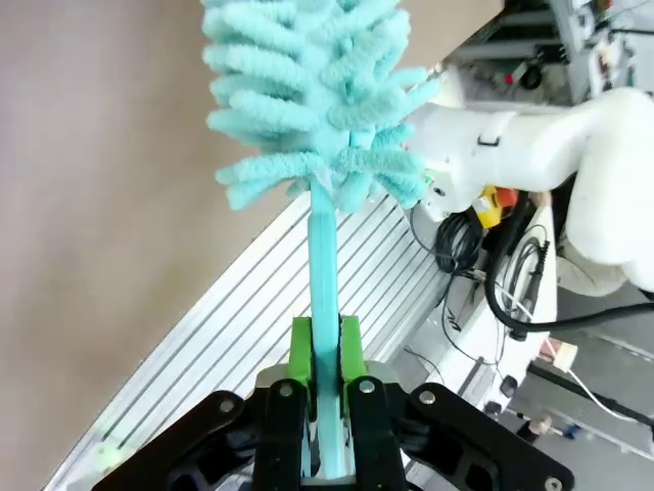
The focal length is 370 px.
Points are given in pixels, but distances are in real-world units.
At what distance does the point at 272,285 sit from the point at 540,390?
2.345m

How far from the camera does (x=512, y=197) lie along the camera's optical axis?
26.33 inches

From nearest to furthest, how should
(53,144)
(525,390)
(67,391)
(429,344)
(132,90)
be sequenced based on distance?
(53,144), (132,90), (67,391), (429,344), (525,390)

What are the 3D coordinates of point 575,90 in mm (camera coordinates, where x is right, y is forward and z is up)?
(1114, 1296, 722)

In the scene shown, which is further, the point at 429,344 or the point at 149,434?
the point at 429,344

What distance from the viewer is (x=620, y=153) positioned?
0.332 m

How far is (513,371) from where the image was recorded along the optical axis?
988 millimetres

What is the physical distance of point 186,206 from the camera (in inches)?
10.86

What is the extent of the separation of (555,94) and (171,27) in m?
2.821

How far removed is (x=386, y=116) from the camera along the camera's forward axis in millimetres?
105

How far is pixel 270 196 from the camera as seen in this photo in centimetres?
31.8

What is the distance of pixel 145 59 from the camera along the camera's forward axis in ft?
0.725

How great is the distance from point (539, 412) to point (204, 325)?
2342mm

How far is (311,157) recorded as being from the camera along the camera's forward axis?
10.7cm

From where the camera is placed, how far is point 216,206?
0.291 m

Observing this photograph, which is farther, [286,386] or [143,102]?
[143,102]

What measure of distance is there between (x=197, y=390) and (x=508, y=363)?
83.3 cm

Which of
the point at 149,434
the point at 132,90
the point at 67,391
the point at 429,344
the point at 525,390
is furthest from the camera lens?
the point at 525,390

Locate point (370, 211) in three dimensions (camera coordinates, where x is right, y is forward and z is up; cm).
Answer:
(6.7, 58.7, 6.3)

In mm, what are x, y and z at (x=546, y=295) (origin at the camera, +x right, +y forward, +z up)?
(629, 940, -127)

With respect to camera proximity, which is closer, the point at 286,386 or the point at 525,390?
the point at 286,386

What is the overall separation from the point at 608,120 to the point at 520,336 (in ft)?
2.051

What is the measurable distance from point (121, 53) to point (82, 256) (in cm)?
15.0
